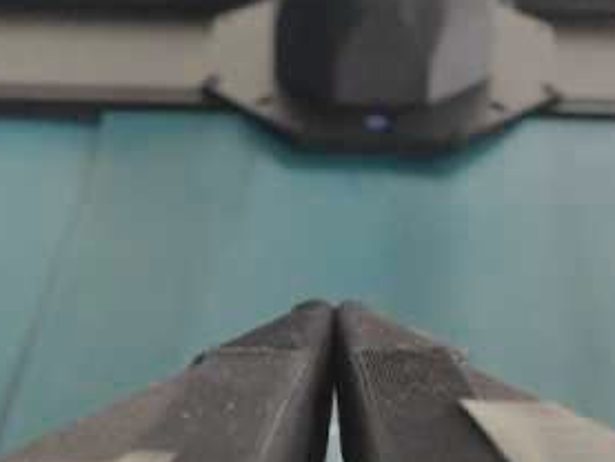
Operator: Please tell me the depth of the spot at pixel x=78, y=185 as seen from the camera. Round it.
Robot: 0.74 metres.
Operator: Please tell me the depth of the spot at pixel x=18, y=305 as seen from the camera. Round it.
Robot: 0.64 metres.
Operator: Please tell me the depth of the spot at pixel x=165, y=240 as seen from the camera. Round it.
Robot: 0.69 metres.
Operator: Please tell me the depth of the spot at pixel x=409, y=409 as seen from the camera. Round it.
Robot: 0.10 metres.
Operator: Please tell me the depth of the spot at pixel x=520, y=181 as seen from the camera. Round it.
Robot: 0.74 metres.
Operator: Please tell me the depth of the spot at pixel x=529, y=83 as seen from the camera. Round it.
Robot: 0.81 metres.
